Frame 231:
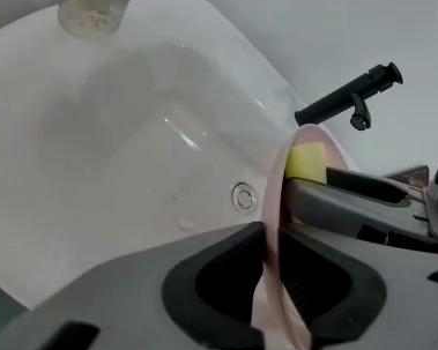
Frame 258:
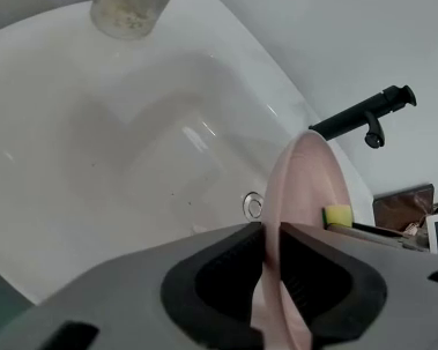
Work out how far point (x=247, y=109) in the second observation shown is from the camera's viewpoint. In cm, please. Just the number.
25.6

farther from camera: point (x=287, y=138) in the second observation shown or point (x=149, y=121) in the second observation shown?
point (x=287, y=138) in the second observation shown

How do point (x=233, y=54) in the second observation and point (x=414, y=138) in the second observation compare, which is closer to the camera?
point (x=233, y=54) in the second observation

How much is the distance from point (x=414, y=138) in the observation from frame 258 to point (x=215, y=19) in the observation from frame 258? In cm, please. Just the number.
53.5

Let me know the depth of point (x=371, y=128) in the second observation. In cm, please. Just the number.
17.3

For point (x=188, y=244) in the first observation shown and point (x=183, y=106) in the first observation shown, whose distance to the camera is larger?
point (x=183, y=106) in the first observation shown

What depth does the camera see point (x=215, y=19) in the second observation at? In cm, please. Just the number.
21.7

